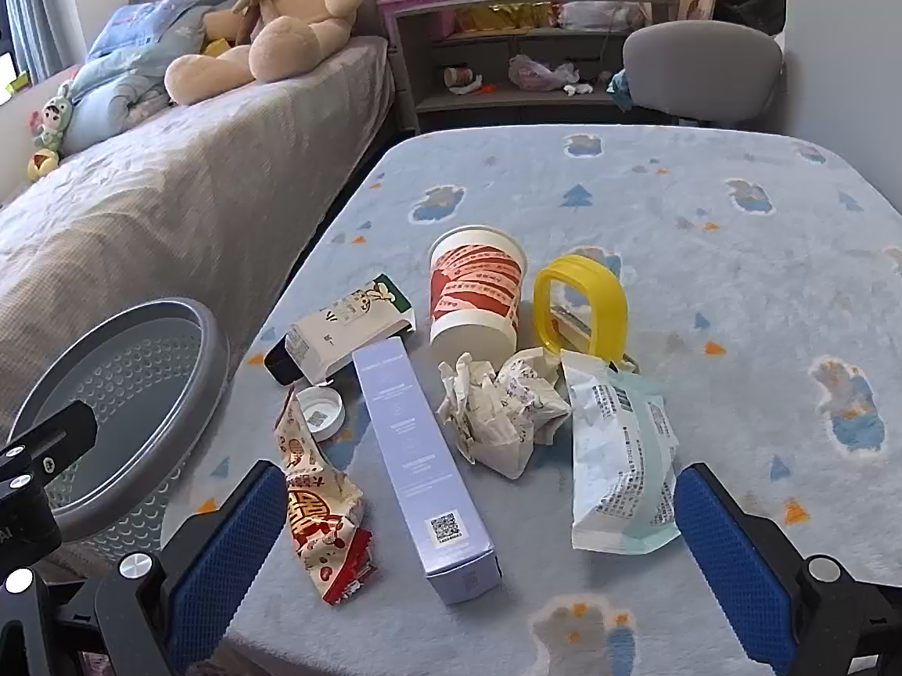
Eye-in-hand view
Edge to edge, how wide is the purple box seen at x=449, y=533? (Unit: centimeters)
3.1
